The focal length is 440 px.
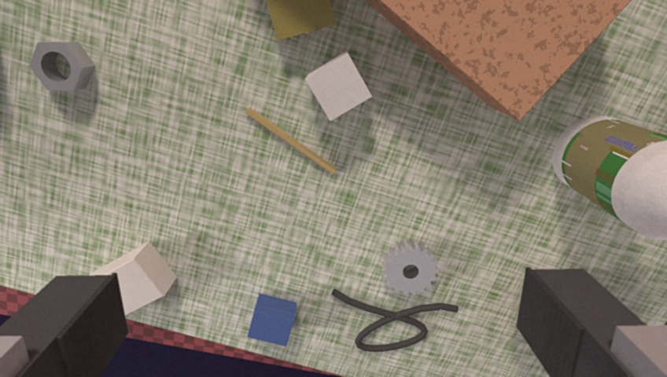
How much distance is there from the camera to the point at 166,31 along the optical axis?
0.307 metres

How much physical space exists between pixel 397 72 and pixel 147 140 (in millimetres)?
196

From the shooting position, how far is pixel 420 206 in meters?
0.350

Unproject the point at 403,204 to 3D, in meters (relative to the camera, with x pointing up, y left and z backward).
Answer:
(-0.013, -0.057, -0.350)

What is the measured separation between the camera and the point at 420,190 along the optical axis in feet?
1.135

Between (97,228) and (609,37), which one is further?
(97,228)

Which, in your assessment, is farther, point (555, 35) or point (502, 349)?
point (502, 349)

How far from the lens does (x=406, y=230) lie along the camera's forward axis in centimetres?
35.8

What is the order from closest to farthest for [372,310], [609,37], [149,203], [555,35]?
[555,35], [609,37], [149,203], [372,310]

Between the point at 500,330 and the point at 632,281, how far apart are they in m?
0.118

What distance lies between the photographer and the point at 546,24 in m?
0.250

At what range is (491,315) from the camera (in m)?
0.385

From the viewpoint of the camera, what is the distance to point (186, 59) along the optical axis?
313mm

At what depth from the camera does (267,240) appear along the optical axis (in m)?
0.362

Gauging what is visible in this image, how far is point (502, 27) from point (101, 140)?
294mm

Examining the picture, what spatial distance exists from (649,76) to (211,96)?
1.047ft

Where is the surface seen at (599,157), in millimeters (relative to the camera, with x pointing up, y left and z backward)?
(20, -171, -279)
